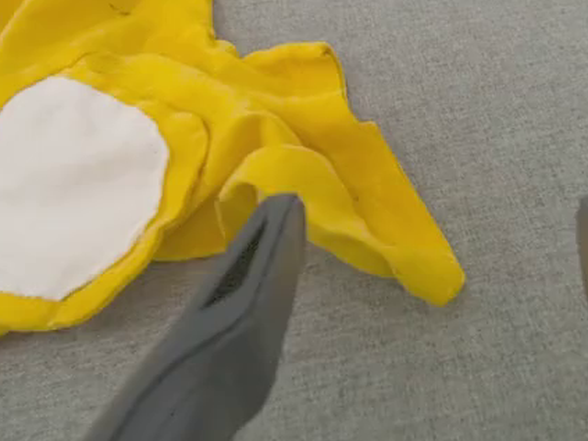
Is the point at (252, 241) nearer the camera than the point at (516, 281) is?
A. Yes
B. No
A. Yes
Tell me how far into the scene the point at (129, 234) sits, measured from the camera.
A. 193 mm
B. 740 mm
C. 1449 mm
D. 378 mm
A. 193 mm
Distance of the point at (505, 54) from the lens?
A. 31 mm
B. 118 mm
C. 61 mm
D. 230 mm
D. 230 mm
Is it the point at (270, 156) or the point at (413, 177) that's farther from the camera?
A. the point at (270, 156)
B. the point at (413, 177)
B. the point at (413, 177)
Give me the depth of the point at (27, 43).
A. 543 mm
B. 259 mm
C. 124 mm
B. 259 mm
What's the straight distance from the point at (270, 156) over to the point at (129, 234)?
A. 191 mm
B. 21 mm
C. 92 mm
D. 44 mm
D. 44 mm
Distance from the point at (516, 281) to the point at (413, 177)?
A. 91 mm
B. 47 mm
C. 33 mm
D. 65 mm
B. 47 mm
